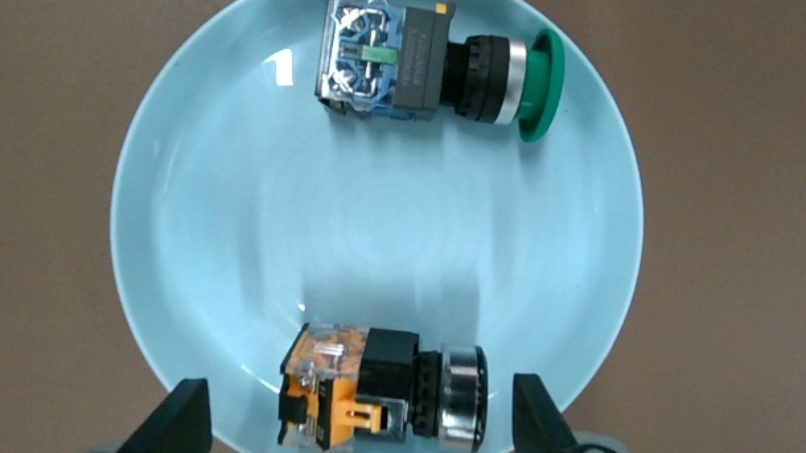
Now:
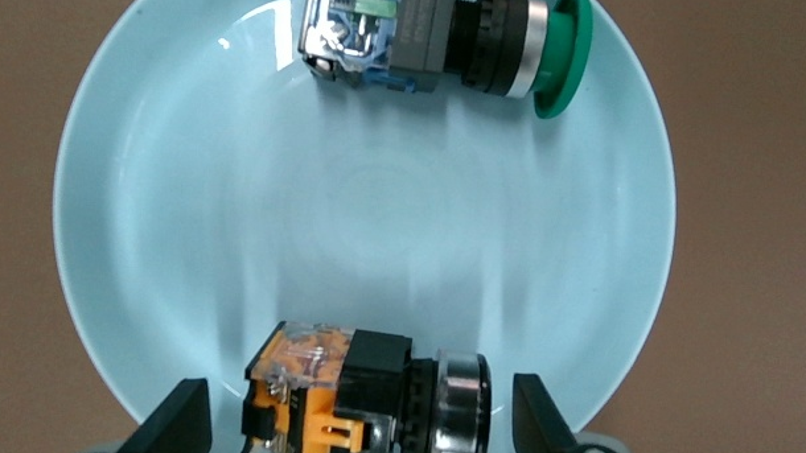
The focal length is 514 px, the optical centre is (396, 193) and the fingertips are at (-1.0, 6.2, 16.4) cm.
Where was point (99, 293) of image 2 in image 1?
[150, 304]
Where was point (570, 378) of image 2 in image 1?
[557, 361]
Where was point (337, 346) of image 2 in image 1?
[355, 343]
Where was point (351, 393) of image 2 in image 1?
[370, 382]
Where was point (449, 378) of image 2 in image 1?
[452, 367]
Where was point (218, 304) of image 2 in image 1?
[250, 308]
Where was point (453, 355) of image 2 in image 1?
[455, 348]
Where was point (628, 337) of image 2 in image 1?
[606, 325]
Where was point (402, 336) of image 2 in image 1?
[410, 332]
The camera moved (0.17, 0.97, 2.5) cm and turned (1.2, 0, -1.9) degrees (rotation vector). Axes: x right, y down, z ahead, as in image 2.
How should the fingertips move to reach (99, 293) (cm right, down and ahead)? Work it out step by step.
Same point in image 1: (150, 304)
Lens distortion: small
Without the rotation = (150, 304) rotated by (-1.2, 0, 1.9) degrees = (145, 307)
Parallax in x = 145 - 99 = 46 px
Pixels from centre = 145 - 396 = -251 px
Depth = (focal length × move right - pixels from centre × move ahead) / parallax = (514 × 0.17 - (-251) × 2.5) / 46 = (87.38 - (-627.5)) / 46 = 714.88 / 46 = 15.5 cm
Right of the camera ≈ -9.1 cm
Down from the camera ≈ 3.1 cm
From the fingertips = (right, down, depth) - fingertips = (-9.1, 3.1, 15.5) - (-1.0, 6.2, 16.4) = (-8.1, -3.1, -0.9) cm
Between the fingers? no
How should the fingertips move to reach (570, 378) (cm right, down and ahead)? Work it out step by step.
Same point in image 1: (557, 361)
Lens distortion: small
Without the rotation = (557, 361) rotated by (-1.2, 0, 1.9) degrees = (552, 378)
Parallax in x = 552 - 570 = -18 px
Pixels from centre = 552 - 396 = 156 px
Depth = (focal length × move right - pixels from centre × move ahead) / parallax = (514 × 0.17 - 156 × 2.5) / (-18) = (87.38 - 390) / (-18) = -302.62 / (-18) = 16.8 cm
Right of the camera = (x - centre x) × depth / focal length = (570 - 396) × 16.8 / 514 = 5.7 cm
Down from the camera = (y - centre y) × depth / focal length = (378 - 193) × 16.8 / 514 = 6.0 cm
From the fingertips = (right, down, depth) - fingertips = (5.7, 6.0, 16.8) - (-1.0, 6.2, 16.4) = (6.7, -0.2, 0.4) cm
Between the fingers? no
